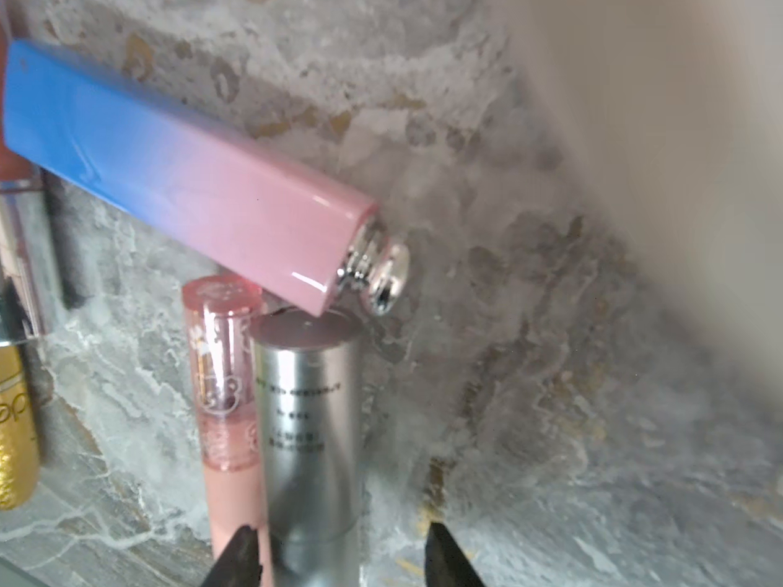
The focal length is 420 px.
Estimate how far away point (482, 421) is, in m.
0.09
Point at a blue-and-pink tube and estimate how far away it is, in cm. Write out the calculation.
Location: (174, 171)
Edge pixels: (5, 87), (403, 286)
Apparent size = sqrt((403 - 5)^2 + (286 - 87)^2) = 445 px
Real size: about 8.1 cm
Distance = focal length * real size / apparent size = 420 * 8.1 / 445 = 7.6 cm
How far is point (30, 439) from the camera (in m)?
0.12
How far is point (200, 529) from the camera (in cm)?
12.7
